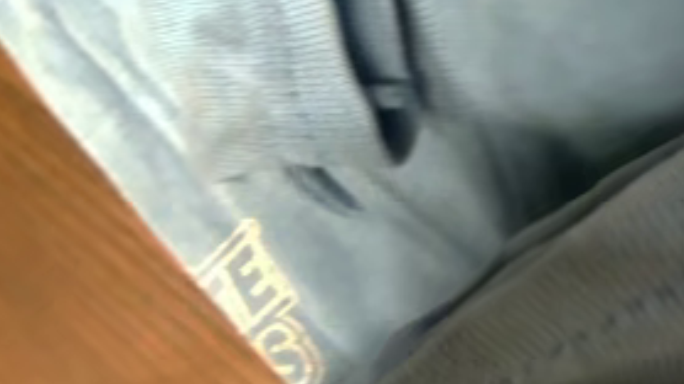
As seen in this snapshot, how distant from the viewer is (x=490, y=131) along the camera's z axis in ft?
0.32

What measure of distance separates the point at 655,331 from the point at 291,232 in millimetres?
70

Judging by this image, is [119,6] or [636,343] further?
[119,6]

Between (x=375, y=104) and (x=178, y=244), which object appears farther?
(x=178, y=244)

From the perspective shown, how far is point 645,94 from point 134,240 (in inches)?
5.05

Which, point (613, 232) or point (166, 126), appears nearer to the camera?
point (613, 232)

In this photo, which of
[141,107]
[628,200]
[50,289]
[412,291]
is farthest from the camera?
[50,289]

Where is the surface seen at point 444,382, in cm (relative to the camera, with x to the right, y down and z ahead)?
(1.1, 2.1, 8.9)

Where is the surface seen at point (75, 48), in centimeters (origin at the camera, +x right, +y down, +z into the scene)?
(-5.2, -2.8, 15.1)

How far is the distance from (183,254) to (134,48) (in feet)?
0.14

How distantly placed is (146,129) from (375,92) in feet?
0.23

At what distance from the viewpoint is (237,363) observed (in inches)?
7.22

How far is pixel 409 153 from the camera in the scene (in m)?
0.10

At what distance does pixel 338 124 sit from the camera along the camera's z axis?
3.86 inches

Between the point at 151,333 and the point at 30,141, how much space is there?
5.6cm

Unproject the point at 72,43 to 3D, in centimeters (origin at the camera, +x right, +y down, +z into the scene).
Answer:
(-5.3, -2.9, 15.1)

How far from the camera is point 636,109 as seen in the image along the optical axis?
8.5 cm

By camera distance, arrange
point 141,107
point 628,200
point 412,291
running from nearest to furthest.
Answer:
point 628,200 → point 412,291 → point 141,107

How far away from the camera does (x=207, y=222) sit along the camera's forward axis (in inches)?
6.03

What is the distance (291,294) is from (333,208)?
26mm

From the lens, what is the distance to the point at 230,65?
10.5 centimetres

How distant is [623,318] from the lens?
8.3cm

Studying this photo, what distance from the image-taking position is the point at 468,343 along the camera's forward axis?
3.46 inches
